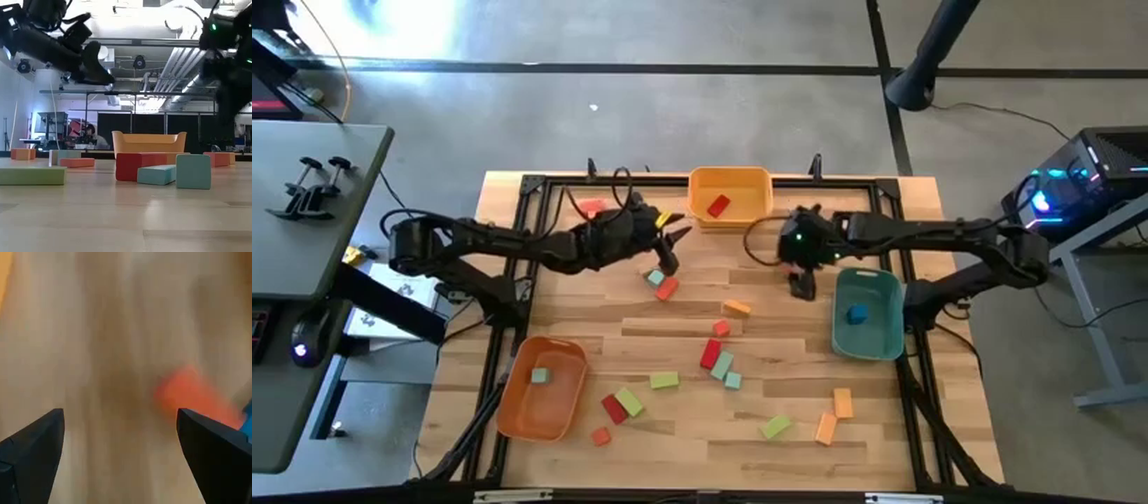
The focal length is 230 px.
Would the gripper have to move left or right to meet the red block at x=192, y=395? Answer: Right.
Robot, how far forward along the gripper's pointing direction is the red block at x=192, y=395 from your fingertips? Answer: 0.073 m.
